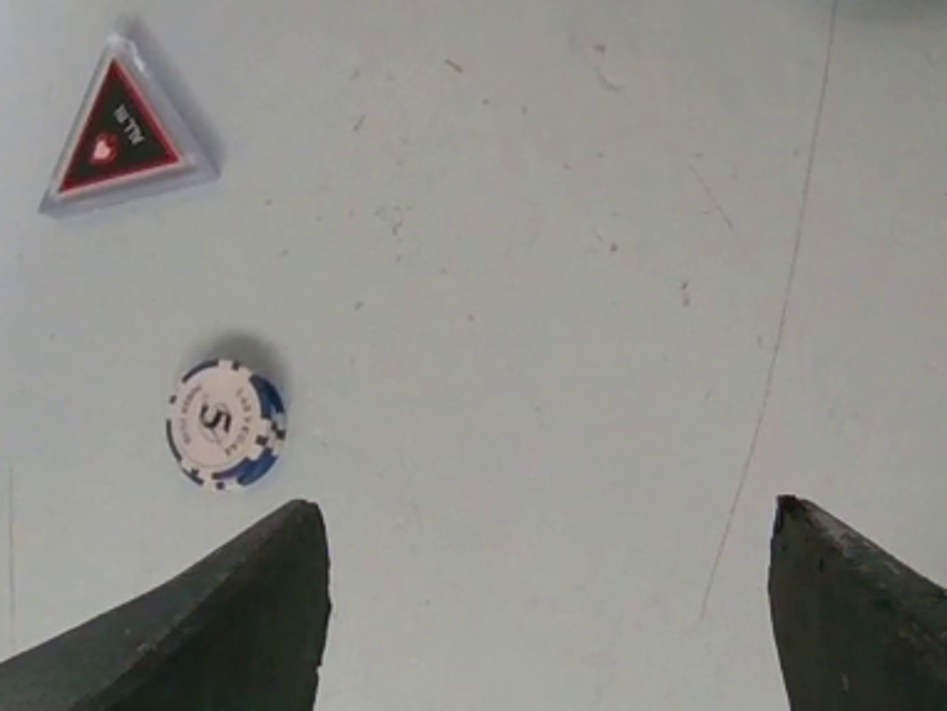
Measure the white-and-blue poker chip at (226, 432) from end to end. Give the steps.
True size ≈ 4.3 cm
Endpoints: (226, 359), (226, 488)
Size in pixels = 488 − 359 = 129 px
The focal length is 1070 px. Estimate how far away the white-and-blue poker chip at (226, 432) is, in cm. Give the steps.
Distance from the camera = focal length × true size ÷ size in pixels = 1070 × 4.3 ÷ 129 = 35.7 cm
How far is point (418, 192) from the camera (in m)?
0.349
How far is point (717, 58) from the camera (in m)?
0.322
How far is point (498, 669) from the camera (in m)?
0.323
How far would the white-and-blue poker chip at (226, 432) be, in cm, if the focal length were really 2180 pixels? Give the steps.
Distance from the camera = focal length × true size ÷ size in pixels = 2180 × 4.3 ÷ 129 = 72.7 cm
